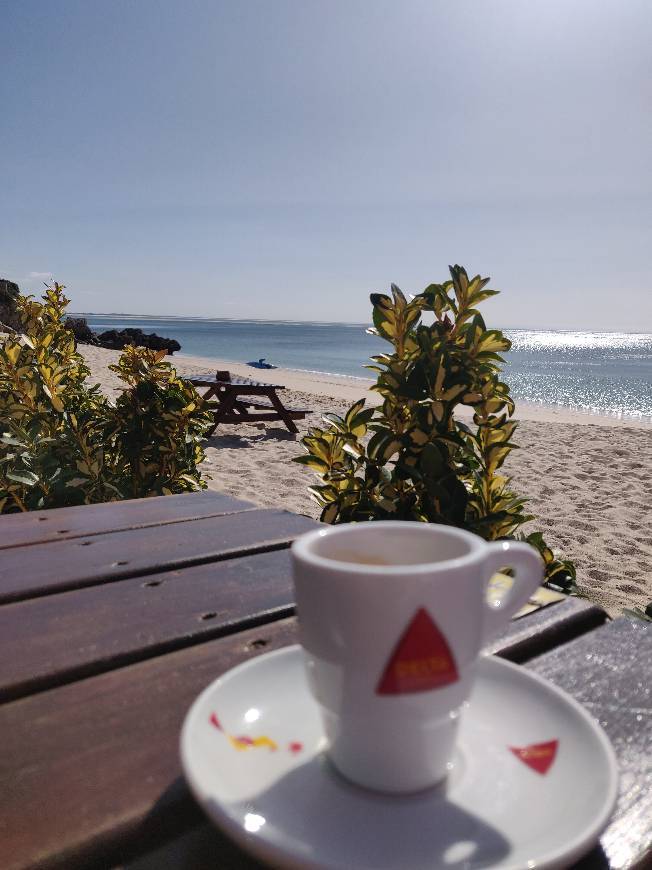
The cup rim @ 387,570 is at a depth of 10 inches.
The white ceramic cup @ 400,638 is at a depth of 10 inches.
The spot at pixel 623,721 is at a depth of 12 inches.
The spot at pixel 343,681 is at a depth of 10 inches.
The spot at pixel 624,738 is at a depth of 12 inches.
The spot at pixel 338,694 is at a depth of 10 inches.
